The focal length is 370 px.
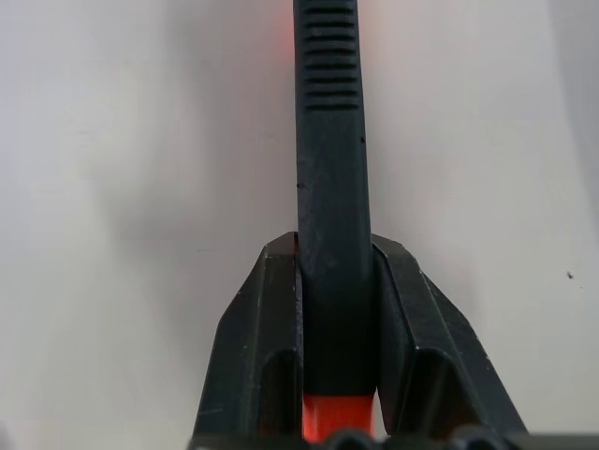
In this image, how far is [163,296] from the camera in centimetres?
10.7

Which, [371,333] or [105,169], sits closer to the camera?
[371,333]

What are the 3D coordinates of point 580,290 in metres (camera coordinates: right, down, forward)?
(0.092, 0.020, 0.118)

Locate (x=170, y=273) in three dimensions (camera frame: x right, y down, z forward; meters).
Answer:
(-0.037, 0.013, 0.107)

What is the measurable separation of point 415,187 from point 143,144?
0.079 metres

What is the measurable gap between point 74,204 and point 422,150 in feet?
0.333

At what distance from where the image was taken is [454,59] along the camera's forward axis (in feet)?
0.355

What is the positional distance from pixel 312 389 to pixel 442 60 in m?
0.097

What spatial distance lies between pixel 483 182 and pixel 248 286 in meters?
0.081

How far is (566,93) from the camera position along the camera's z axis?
11.4 centimetres

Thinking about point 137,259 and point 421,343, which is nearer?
point 421,343

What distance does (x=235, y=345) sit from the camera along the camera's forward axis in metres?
0.062

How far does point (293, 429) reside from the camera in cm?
6.2

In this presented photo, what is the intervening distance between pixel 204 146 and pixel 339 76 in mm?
45

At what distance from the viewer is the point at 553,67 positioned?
113 millimetres

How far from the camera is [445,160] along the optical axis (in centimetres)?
11.0

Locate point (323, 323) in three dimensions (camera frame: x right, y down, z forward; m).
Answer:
(0.005, 0.019, 0.073)

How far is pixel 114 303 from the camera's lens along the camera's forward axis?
107 millimetres

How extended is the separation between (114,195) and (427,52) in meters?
0.099

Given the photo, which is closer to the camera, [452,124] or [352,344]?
[352,344]

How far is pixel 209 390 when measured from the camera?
0.057 meters
